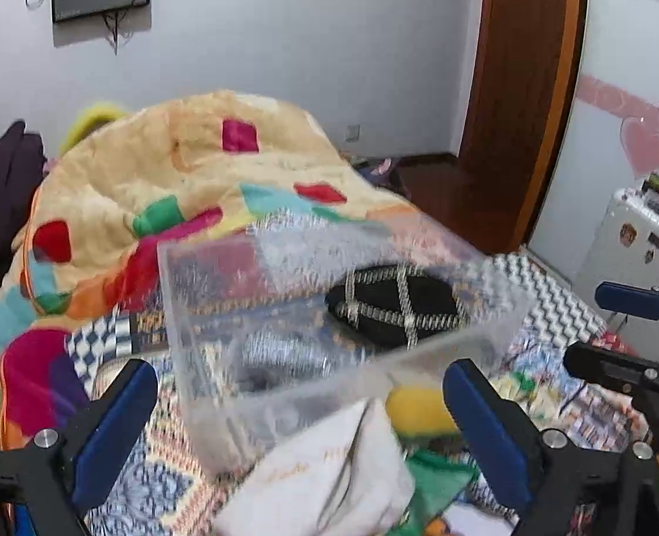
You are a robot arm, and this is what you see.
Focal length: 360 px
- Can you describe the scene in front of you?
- You are in a bedroom, looking over a bed covered with patterned fabric and a bunched-up, colorful blanket. A clear plastic bin sits on the bed, with a white cloth item and yellow and green items in front of it. Behind the bed are a plain pale wall and a brown wooden door.
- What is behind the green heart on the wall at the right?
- The heart on the wall at the right is pink, not green, and it is a flat decoration on the pale wall surface.
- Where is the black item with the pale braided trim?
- It is in the clear plastic container on the bed.
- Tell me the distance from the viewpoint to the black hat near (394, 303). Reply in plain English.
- Maybe 297 mm.
